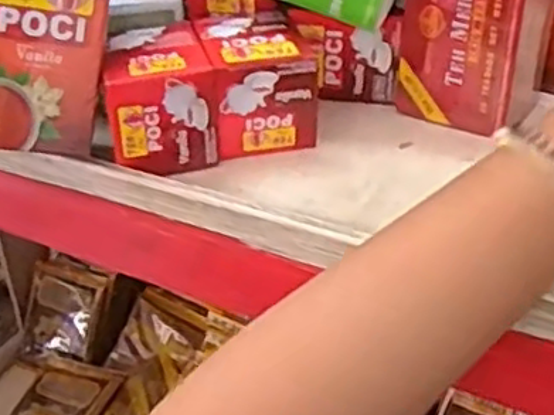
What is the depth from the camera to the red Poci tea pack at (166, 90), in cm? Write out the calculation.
Edges: (168, 28), (168, 176)
Physical span parallel to the image plane: about 8.0 cm
Span in pixels = 176 - 28 = 148 px
Focal length: about 850 px
Distance = focal length * physical span / span in pixels = 850 * 8.0 / 148 = 45.9 cm
